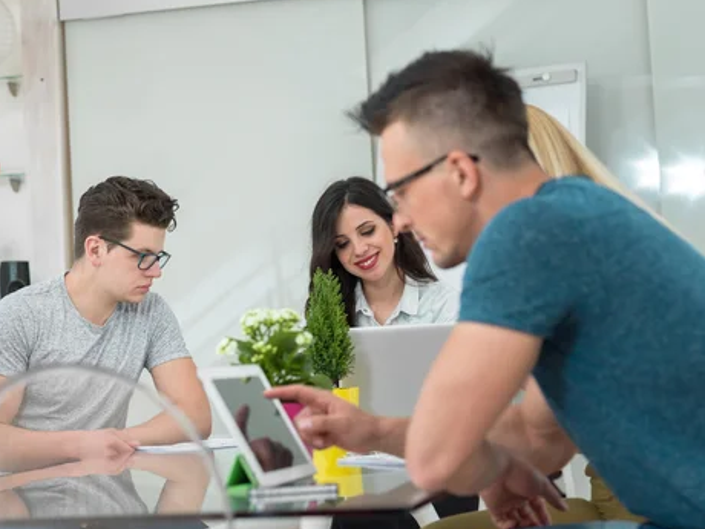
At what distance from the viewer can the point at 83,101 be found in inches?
220

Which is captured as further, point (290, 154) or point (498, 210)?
point (290, 154)

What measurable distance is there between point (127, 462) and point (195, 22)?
3.52 meters

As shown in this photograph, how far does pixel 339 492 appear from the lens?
161 centimetres

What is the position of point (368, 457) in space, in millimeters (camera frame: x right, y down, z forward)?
(28, 332, 2183)

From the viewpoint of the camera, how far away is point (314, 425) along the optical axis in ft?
5.80

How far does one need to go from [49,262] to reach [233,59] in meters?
1.19

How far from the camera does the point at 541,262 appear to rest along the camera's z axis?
4.70 ft

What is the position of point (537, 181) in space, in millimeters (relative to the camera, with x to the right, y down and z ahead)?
(243, -109, 1669)

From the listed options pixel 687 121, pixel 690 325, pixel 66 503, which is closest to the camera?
pixel 690 325

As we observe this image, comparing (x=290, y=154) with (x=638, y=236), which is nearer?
(x=638, y=236)

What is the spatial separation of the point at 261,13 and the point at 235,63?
0.80ft

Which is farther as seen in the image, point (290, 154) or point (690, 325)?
point (290, 154)

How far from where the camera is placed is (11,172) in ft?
18.5

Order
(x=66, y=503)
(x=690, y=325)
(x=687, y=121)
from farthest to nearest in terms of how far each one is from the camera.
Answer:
(x=687, y=121) > (x=66, y=503) > (x=690, y=325)

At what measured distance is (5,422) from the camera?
111 inches

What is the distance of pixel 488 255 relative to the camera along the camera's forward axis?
57.3 inches

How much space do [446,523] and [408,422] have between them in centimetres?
34

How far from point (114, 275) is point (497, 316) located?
1793 millimetres

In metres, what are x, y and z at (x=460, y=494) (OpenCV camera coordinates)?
(0.14, 0.29, 1.62)

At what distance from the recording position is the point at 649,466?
1.47m

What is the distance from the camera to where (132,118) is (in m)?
5.55

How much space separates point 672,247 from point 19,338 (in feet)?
6.24
